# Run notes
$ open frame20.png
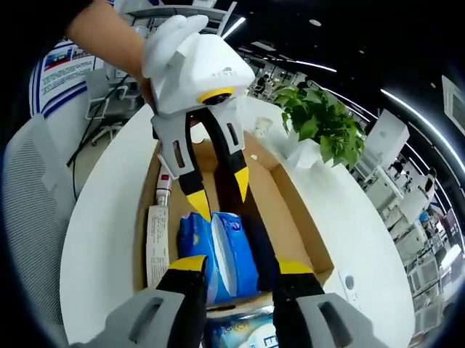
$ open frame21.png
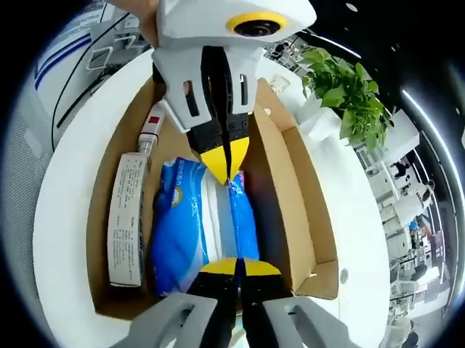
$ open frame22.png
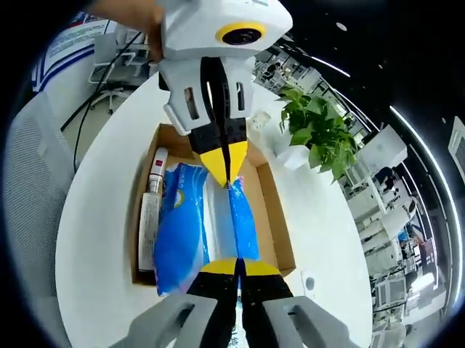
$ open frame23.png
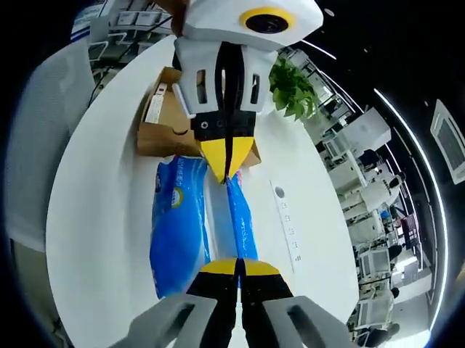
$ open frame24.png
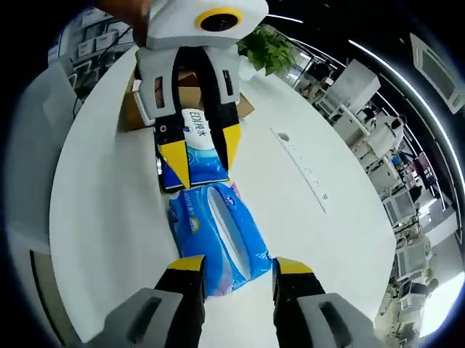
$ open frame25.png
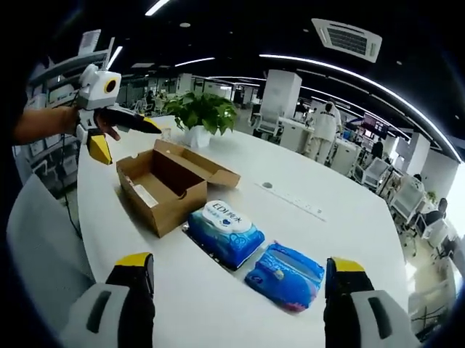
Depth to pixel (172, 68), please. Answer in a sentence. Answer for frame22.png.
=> The depth of pixel (172, 68) is 75 mm.
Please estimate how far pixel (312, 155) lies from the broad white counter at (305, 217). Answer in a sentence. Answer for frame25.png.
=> The distance from pixel (312, 155) to the broad white counter at (305, 217) is 2603 mm.
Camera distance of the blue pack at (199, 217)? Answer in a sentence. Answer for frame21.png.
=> The distance from the camera to the blue pack at (199, 217) comes out to 120 mm.
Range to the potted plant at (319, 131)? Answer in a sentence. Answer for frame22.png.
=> In camera coordinates, the potted plant at (319, 131) has a depth of 425 mm.
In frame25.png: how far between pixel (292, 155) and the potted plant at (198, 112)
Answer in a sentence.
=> Measured point to point, pixel (292, 155) and the potted plant at (198, 112) are 655 mm apart.
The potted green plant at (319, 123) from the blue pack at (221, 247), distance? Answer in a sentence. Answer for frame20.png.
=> Measured point to point, the potted green plant at (319, 123) and the blue pack at (221, 247) are 436 mm apart.
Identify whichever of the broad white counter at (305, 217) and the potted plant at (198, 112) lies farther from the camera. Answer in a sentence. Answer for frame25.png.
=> Out of the broad white counter at (305, 217) and the potted plant at (198, 112), the one further from the camera is the potted plant.
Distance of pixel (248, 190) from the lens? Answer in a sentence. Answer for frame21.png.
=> In camera coordinates, pixel (248, 190) has a depth of 178 mm.
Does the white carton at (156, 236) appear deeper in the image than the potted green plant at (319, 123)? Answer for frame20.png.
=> no
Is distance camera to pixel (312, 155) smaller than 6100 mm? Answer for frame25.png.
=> yes
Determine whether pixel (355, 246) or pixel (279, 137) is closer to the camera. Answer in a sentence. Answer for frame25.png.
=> Looking at pixel (355, 246) and pixel (279, 137), the camera sits closer to pixel (355, 246).
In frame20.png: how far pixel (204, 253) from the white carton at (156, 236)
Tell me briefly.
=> Straight-line distance, pixel (204, 253) to the white carton at (156, 236): 63 mm.
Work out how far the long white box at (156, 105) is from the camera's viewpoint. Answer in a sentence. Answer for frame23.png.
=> Looking through the camera, the long white box at (156, 105) is about 263 mm away.
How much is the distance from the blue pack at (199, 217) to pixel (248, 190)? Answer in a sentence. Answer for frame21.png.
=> Measured point to point, the blue pack at (199, 217) and pixel (248, 190) are 74 mm apart.
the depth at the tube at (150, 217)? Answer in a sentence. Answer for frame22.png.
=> The tube at (150, 217) sits 190 mm from the camera.
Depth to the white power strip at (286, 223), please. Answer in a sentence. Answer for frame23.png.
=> From the lens, the white power strip at (286, 223) is about 428 mm away.
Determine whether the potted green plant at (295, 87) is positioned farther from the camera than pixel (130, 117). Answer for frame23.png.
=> yes
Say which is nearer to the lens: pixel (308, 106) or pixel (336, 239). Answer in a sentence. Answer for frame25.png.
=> When pixel (308, 106) and pixel (336, 239) are compared by distance to the camera, the closer is pixel (336, 239).
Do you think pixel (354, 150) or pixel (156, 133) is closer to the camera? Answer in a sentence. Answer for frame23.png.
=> For pixel (354, 150) versus pixel (156, 133), closer to the camera is pixel (156, 133).
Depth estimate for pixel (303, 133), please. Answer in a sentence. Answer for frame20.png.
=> Seen from the camera, pixel (303, 133) lies at a depth of 376 mm.
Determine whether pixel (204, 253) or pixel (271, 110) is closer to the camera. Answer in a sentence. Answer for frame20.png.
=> Depth-wise, of pixel (204, 253) and pixel (271, 110), the nearer is pixel (204, 253).
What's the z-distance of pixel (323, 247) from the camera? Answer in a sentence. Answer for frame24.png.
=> The estimated depth of pixel (323, 247) from the camera is 276 mm.
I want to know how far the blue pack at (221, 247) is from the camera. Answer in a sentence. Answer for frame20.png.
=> Seen from the camera, the blue pack at (221, 247) lies at a depth of 183 mm.
